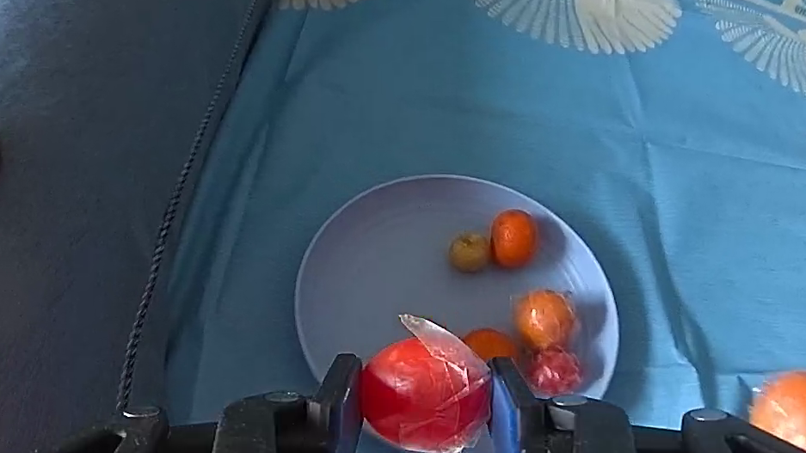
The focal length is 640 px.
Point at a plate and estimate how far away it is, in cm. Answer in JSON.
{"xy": [353, 244], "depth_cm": 39.7}
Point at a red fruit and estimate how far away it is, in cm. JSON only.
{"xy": [421, 403], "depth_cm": 13.3}
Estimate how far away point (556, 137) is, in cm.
50.4
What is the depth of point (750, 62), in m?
0.61
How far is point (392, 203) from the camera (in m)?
0.42
